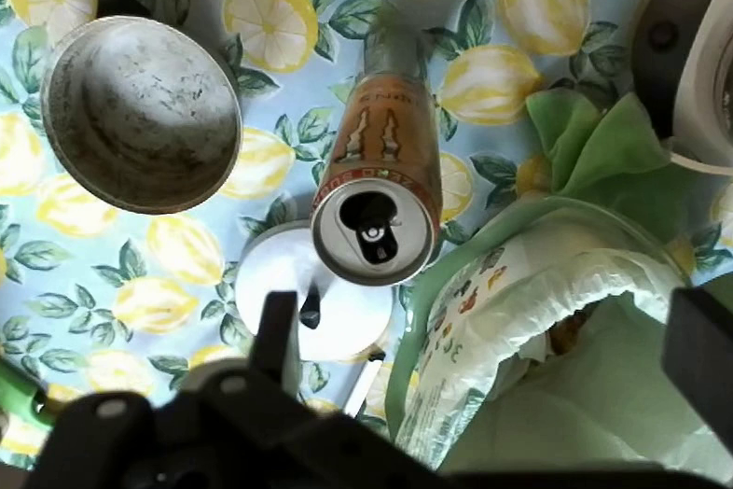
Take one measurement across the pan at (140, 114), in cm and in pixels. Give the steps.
Actual size ~ 12.3 cm
Opposite edges: (42, 115), (163, 23)
Size in pixels = sqrt((163 - 42)**2 + (115 - 23)**2) = 152 px
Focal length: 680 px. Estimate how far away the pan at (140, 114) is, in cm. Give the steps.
Depth = focal length * actual size / size in pixels = 680 * 12.3 / 152 = 55.0 cm
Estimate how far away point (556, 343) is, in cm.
62.4
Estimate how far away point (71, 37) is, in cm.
51.8
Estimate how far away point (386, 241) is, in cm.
29.5
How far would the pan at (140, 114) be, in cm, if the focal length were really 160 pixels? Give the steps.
Depth = focal length * actual size / size in pixels = 160 * 12.3 / 152 = 12.9 cm
